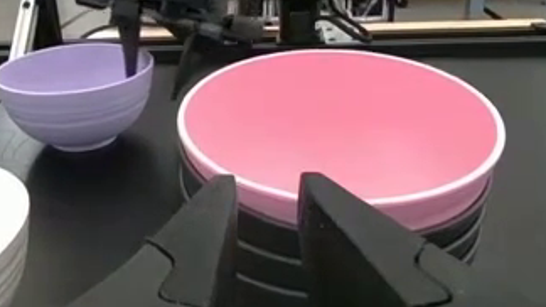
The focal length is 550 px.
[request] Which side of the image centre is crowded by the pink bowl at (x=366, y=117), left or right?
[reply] right
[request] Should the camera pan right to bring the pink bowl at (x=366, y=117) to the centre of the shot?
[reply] yes
